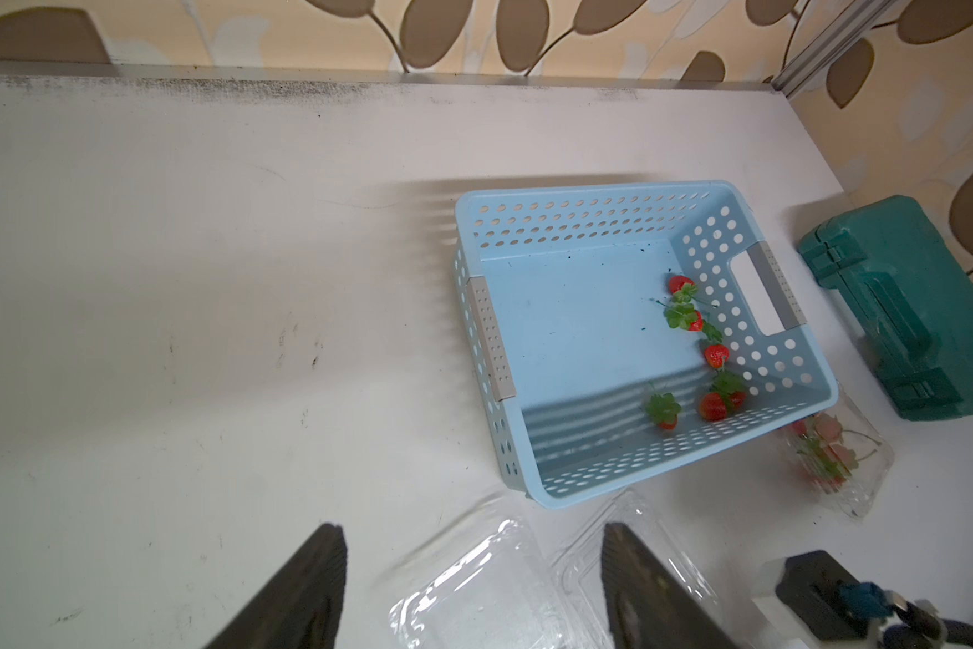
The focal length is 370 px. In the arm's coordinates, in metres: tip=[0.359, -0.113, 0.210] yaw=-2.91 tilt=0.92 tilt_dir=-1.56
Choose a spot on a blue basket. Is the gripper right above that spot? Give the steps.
Blue basket: pixel (566, 257)
Spot straight below the gripper: (400, 520)
Error right in the image ≈ 0.152 m
Error up in the image ≈ 0.229 m
Image right, in the arm's axes = (cos(yaw), sin(yaw)) = (cos(-2.91), sin(-2.91)) = (-0.973, -0.230)
Image up, in the arm's axes = (-sin(yaw), cos(yaw)) = (0.230, -0.973)
Move = error right × image right + error up × image up = 0.152 × (-0.973, -0.230) + 0.229 × (0.230, -0.973) = (-0.095, -0.258) m
Target = tip + move = (0.359, -0.113) + (-0.095, -0.258) = (0.264, -0.371) m
Length of the move = √((-0.095)² + (-0.258)²) = 0.275 m
Lined up (within 0.02 m)? 0.275 ≥ 0.02, so no
